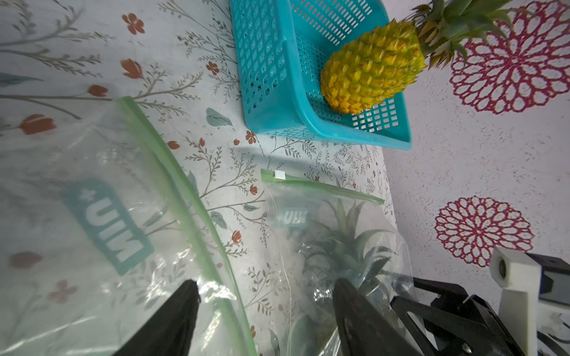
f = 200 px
Which is the closer of the two, the spot at pixel column 85, row 55 or the spot at pixel column 501, row 147? The spot at pixel column 85, row 55.
What distance is the spot at pixel column 104, row 39 from the camera at? 15.5 cm.
I want to know how far the spot at pixel column 104, row 39 is from the spot at pixel column 152, row 263. 16.7 cm.
From the camera's point of view, is the spot at pixel column 121, row 300 or the spot at pixel column 194, row 31 farther away? The spot at pixel column 194, row 31.
Estimate depth: the spot at pixel column 152, row 263. 15.2 cm.
How far does the camera sit from the spot at pixel column 100, row 163? 14.1 cm.
The spot at pixel column 501, row 147 to the spot at pixel column 85, row 55, how far? 74.1 cm.
